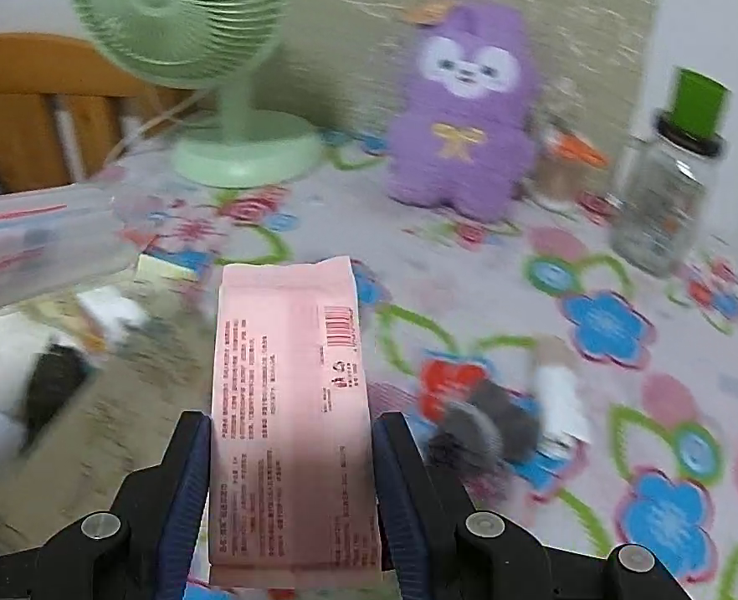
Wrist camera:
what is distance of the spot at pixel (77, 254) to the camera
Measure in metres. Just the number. 0.149
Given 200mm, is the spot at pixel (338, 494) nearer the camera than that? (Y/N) Y
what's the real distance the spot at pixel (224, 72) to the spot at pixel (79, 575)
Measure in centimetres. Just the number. 42.7
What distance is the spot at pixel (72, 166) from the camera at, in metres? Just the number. 0.787
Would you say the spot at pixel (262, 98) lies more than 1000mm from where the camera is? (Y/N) N
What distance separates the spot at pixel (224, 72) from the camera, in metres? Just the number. 0.403
